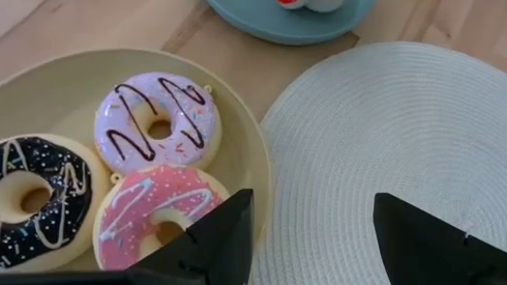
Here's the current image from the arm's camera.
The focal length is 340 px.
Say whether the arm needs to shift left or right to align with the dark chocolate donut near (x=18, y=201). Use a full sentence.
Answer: Measured against the claw, the dark chocolate donut near (x=18, y=201) lies left.
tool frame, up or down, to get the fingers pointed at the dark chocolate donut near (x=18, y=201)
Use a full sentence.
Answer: In the gripper frame, the vertical direction toward the dark chocolate donut near (x=18, y=201) is down.
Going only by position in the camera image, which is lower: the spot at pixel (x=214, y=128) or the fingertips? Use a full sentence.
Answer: The fingertips are lower in the camera image.
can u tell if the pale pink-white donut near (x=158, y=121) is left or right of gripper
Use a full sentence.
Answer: The pale pink-white donut near (x=158, y=121) is positioned to the gripper's left.
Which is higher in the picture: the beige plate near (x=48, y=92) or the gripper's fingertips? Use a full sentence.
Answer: In the picture, the beige plate near (x=48, y=92) appears higher than the gripper's fingertips.
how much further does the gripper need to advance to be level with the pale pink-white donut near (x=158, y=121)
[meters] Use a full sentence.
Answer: Counting only the direction the gripper points, the pale pink-white donut near (x=158, y=121) is ahead of the jaw tips by 0.131 meters.
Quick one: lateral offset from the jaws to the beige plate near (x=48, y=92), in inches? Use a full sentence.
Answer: Centering the tool tip on the beige plate near (x=48, y=92) calls for a sideways translation of 7.2 inches to the left.
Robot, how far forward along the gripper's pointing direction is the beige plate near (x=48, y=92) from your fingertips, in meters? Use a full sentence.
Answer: The fingertips would draw even with the beige plate near (x=48, y=92) after a forward move of 0.139 meters.
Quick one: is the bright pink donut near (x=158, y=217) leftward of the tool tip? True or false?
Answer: true
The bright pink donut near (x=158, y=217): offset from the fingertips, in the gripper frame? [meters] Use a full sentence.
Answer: Using the gripper's own axes, the move from the fingertips to the bright pink donut near (x=158, y=217) is 0.086 meters to the left, 0.048 meters down and 0.073 meters forward.
